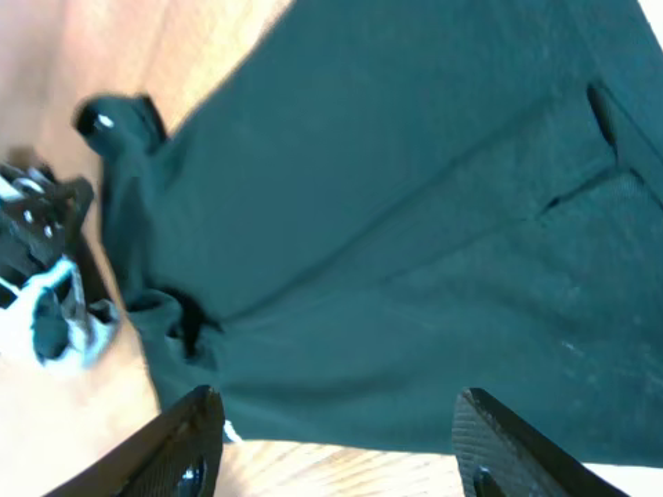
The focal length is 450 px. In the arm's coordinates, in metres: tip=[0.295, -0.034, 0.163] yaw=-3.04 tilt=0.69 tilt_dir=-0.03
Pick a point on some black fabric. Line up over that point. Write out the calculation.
Black fabric: at (431, 220)
Where the gripper would land: (561, 227)
Error right in the image ≈ -0.072 m
Error up in the image ≈ -0.010 m
Image right, in the arm's axes = (cos(yaw), sin(yaw)) = (cos(-3.04), sin(-3.04)) = (-0.995, -0.101)
Image up, in the arm's axes = (-sin(yaw), cos(yaw)) = (0.101, -0.995)
Move = error right * image right + error up * image up = -0.072 * (-0.995, -0.101) + (-0.010) * (0.101, -0.995) = (0.071, 0.017) m
Target = tip + move = (0.295, -0.034) + (0.071, 0.017) = (0.366, -0.017) m
Length of the move = sqrt(0.071^2 + 0.017^2) = 0.073 m
Lined up before the move (within 0.02 m)? 0.073 >= 0.02, so no
